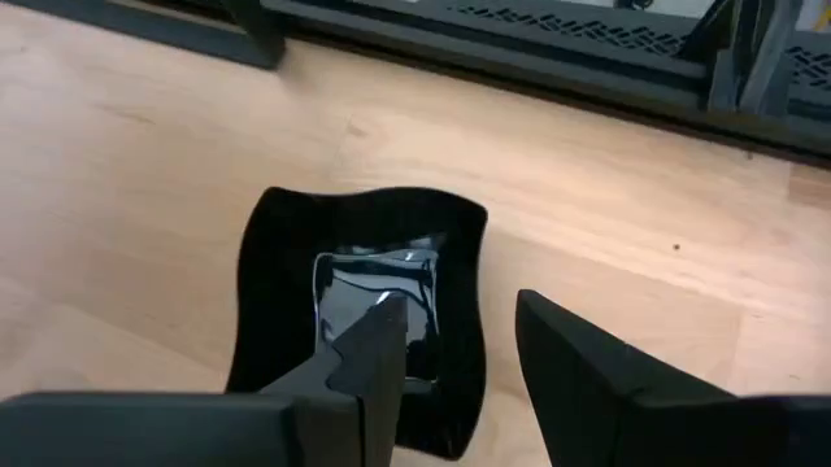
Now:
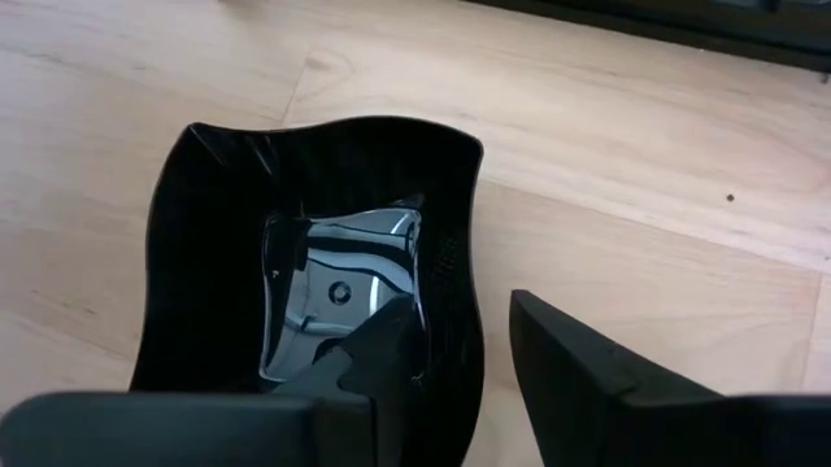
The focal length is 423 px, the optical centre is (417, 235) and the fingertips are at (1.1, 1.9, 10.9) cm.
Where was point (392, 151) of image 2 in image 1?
[421, 211]
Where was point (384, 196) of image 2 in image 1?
[412, 240]
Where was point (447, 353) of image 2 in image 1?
[461, 365]
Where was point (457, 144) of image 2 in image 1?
[470, 210]
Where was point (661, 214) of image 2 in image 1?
[624, 259]
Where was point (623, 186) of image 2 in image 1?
[596, 236]
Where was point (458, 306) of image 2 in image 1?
[469, 330]
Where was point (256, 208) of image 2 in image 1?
[313, 246]
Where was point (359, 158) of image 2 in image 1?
[394, 214]
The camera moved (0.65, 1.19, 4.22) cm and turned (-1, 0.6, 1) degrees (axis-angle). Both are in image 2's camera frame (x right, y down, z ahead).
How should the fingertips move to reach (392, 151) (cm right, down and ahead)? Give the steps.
Match in image 1: (421, 211)
Lens distortion: small
With the camera's turn undone = (421, 211) rotated by (1, -0.6, -1) degrees = (416, 204)
Disparity in y = 204 − 151 = 53 px
Pixels from centre = 204 − 235 = -31 px
Depth = (focal length × move down − pixels from centre × move ahead) ÷ disparity = (423 × 1.19 − (-31) × 4.22) ÷ 53 = (503.37 − (-130.82)) ÷ 53 = 634.19 ÷ 53 = 12.0 cm
Right of the camera = (x − centre x) × depth ÷ focal length = (392 − 417) × 12.0 ÷ 423 = -0.7 cm
Down from the camera = (y − centre y) × depth ÷ focal length = (151 − 235) × 12.0 ÷ 423 = -2.4 cm
From the fingertips = (right, down, depth) − fingertips = (-0.7, -2.4, 12.0) − (1.1, 1.9, 10.9) = (-1.8, -4.3, 1.1) cm
Is that point where the fingertips would close? no
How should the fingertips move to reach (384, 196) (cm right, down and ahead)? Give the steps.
Match in image 1: (412, 240)
Lens distortion: small
With the camera's turn undone = (412, 240) rotated by (1, -0.6, -1) degrees = (408, 233)
Disparity in y = 233 − 196 = 37 px
Pixels from centre = 233 − 235 = -2 px
Depth = (focal length × move down − pixels from centre × move ahead) ÷ disparity = (423 × 1.19 − (-2) × 4.22) ÷ 37 = (503.37 − (-8.44)) ÷ 37 = 511.81 ÷ 37 = 13.8 cm
Right of the camera = (x − centre x) × depth ÷ focal length = (384 − 417) × 13.8 ÷ 423 = -1.1 cm
Down from the camera = (y − centre y) × depth ÷ focal length = (196 − 235) × 13.8 ÷ 423 = -1.3 cm
From the fingertips = (right, down, depth) − fingertips = (-1.1, -1.3, 13.8) − (1.1, 1.9, 10.9) = (-2.2, -3.2, 2.9) cm
Is that point where the fingertips would close? no
